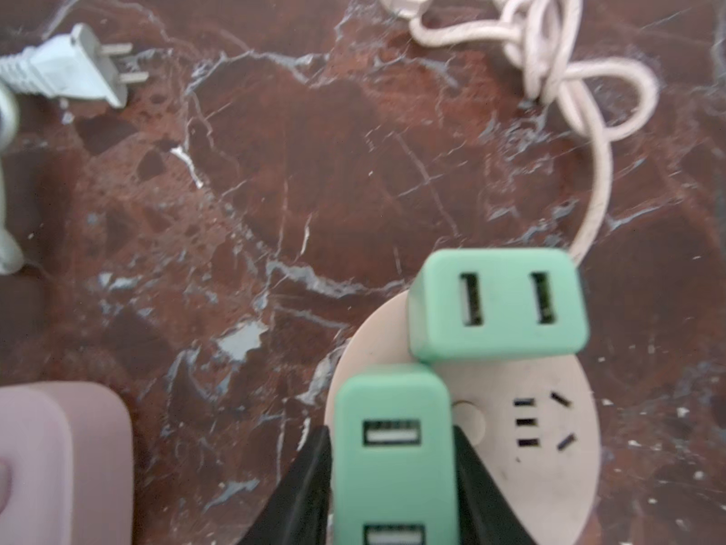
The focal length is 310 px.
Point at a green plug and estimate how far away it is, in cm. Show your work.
Position in the image: (493, 303)
Edges: (495, 249), (499, 358)
Size in pixels = sqrt((499 - 495)^2 + (358 - 249)^2) = 109 px
Actual size: about 2.5 cm
Distance = focal length * actual size / size in pixels = 310 * 2.5 / 109 = 7.1 cm
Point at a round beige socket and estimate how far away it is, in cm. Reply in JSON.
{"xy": [523, 403], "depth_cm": 10.9}
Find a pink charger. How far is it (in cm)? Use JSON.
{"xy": [45, 436], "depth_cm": 10.0}
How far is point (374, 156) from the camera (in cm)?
16.8
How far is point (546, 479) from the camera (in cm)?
10.4
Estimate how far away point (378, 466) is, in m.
0.065
